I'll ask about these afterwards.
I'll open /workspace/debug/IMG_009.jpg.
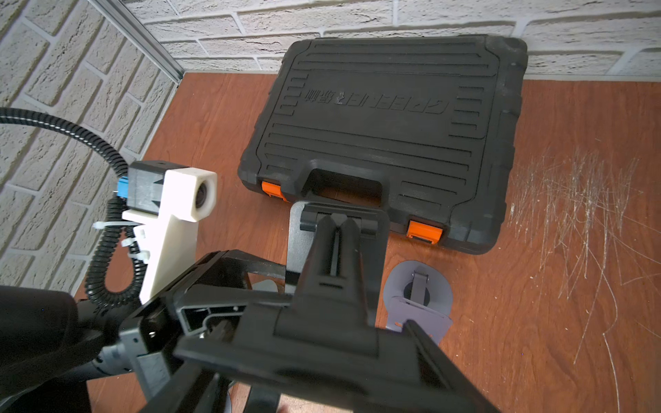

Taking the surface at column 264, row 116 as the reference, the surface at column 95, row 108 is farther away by 15.8 centimetres.
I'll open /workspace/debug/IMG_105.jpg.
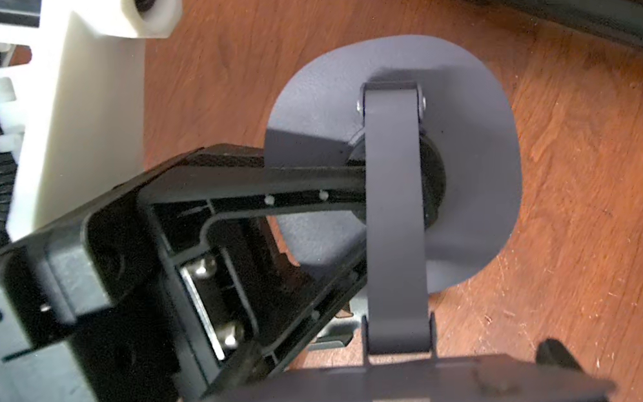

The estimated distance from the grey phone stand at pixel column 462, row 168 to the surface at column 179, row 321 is 9.5 centimetres.
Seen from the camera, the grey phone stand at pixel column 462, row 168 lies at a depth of 14.0 centimetres.
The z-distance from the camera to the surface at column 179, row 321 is 14.3 centimetres.
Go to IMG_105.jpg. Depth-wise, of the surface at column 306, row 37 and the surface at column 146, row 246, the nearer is the surface at column 146, row 246.
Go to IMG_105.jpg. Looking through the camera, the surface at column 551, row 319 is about 25.6 centimetres away.
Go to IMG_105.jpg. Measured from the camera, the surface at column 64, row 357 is 12.4 centimetres away.
